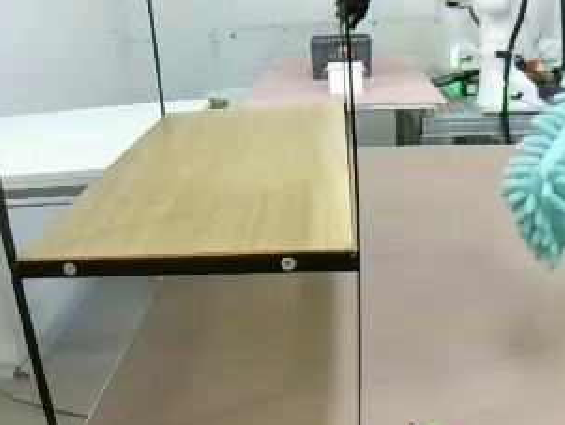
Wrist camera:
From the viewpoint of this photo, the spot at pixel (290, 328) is 23.6 in away.
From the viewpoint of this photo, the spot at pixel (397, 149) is 43.9 in away.
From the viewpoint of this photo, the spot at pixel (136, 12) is 134.1 in away.
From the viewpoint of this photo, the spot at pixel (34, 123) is 64.4 in away.
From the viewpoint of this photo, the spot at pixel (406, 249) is 29.1 in away.
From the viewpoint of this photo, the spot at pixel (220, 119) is 26.7 in away.
